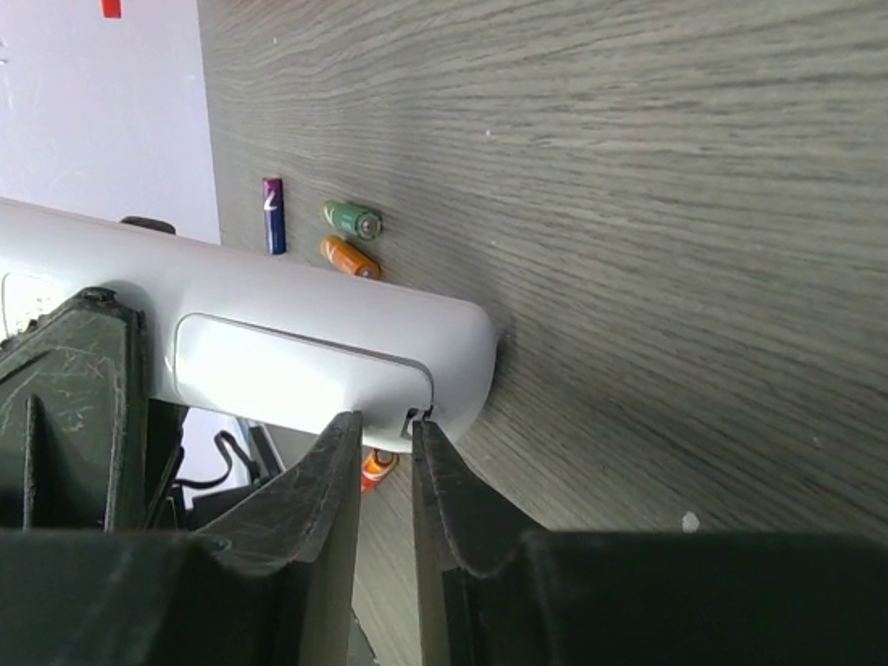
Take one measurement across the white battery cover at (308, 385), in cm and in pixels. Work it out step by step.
Actual span ≈ 5.7 cm
Opposite edges: (177, 356), (422, 410)
Span in the image = sqrt((422 - 177)^2 + (410 - 356)^2) = 251 px
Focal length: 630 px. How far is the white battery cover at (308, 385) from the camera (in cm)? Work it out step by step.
Distance from the camera = focal length * actual span / span in the image = 630 * 5.7 / 251 = 14.3 cm
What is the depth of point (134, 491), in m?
0.160
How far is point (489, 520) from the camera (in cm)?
8.5
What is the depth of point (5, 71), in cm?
55.7
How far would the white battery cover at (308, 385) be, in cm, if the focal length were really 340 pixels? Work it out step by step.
Distance from the camera = focal length * actual span / span in the image = 340 * 5.7 / 251 = 7.7 cm
